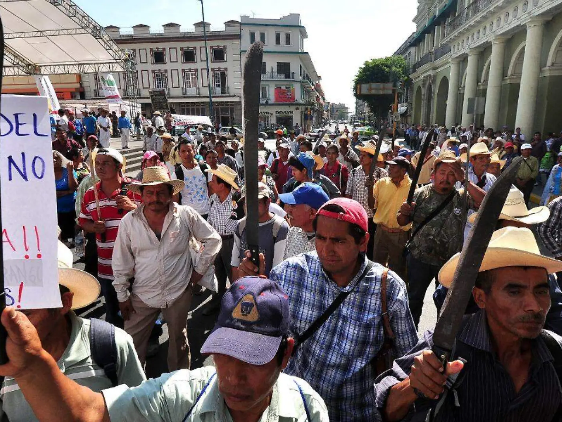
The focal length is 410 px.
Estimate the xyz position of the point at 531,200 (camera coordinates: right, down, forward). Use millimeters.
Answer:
(6778, -283, 10633)

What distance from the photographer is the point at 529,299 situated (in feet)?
5.27

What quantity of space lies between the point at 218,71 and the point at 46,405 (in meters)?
51.1

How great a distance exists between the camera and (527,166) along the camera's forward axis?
8.20 meters

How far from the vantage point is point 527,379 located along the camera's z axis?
161 centimetres

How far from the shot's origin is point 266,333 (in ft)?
4.57

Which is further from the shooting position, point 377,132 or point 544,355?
point 377,132

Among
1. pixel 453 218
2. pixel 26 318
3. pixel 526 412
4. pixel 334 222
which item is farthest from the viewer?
pixel 453 218

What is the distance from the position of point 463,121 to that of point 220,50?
33.5m

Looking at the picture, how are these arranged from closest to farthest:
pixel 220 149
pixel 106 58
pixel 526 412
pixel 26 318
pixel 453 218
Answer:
pixel 26 318 < pixel 526 412 < pixel 453 218 < pixel 220 149 < pixel 106 58

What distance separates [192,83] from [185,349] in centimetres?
5045

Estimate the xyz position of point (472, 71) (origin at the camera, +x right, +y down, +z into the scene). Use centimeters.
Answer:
(1088, -793, 2253)

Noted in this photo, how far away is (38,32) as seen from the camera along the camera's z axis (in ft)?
76.9

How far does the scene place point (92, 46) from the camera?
2416 centimetres

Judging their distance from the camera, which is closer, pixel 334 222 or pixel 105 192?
pixel 334 222

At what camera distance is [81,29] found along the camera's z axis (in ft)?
72.6

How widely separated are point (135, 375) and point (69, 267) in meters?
0.61

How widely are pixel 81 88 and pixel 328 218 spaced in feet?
169

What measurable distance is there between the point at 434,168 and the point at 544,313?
9.21 feet

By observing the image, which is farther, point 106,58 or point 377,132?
point 377,132

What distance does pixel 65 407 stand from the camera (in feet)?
3.92

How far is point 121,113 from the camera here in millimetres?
18527

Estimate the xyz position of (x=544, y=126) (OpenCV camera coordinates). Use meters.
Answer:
(10.70, -3.44, 15.90)
